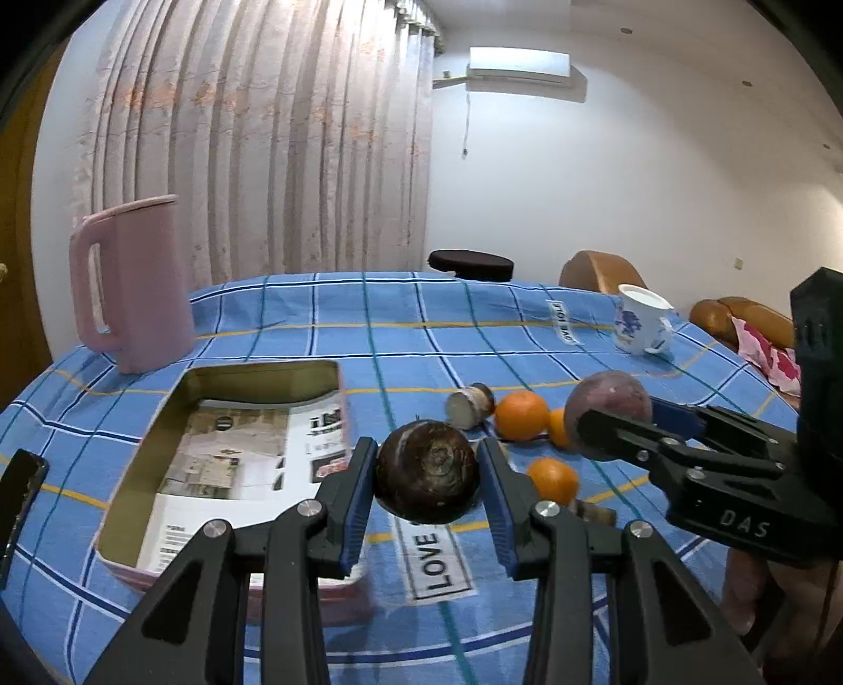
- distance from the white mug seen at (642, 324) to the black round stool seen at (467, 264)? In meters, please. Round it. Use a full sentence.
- From the white mug seen at (642, 324) to the black round stool seen at (467, 264) it is 1.76m.
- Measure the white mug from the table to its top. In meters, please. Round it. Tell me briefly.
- The white mug rises 0.09m from the table.
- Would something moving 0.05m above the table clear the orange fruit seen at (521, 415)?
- yes
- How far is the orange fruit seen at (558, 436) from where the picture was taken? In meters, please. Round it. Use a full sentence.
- Along the camera's viewing axis, the orange fruit seen at (558, 436) is 0.25m out.
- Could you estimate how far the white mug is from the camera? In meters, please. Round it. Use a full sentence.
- The distance from the camera to the white mug is 0.43m.
